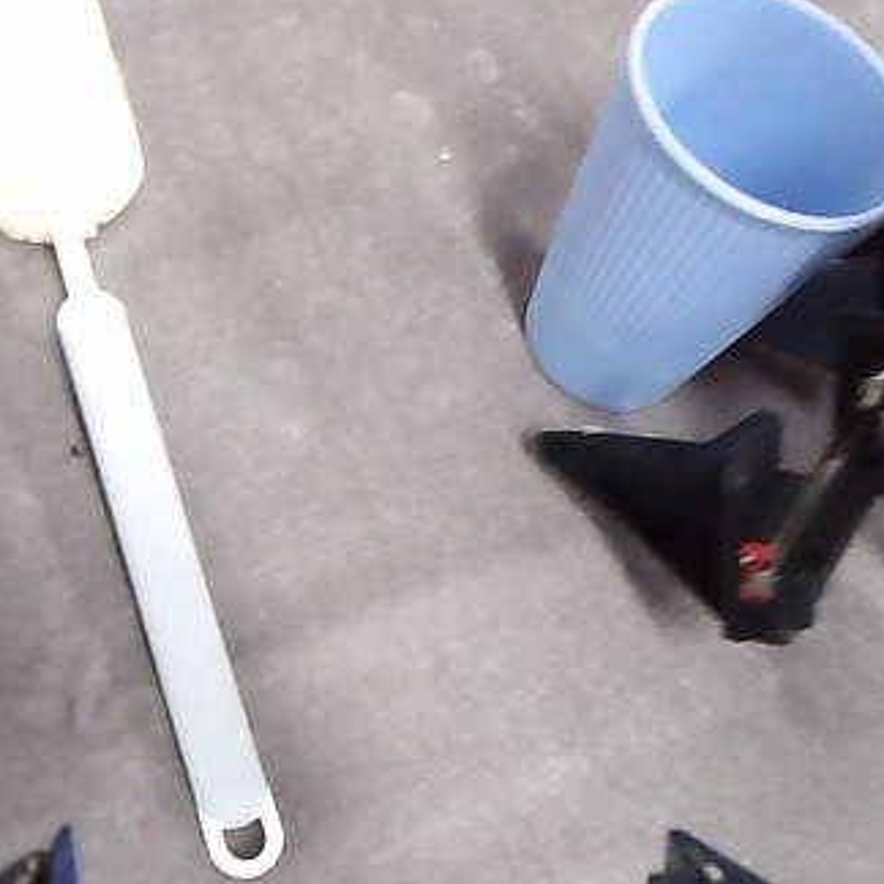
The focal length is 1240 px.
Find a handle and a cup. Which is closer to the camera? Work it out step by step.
Handle: pixel (233, 803), depth ≈ 31.3 cm
Cup: pixel (757, 135), depth ≈ 35.7 cm
Depths: 31.3 < 35.7
Closer: handle
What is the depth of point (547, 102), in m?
0.46
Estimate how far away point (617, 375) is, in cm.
38.7
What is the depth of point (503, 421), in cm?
39.6
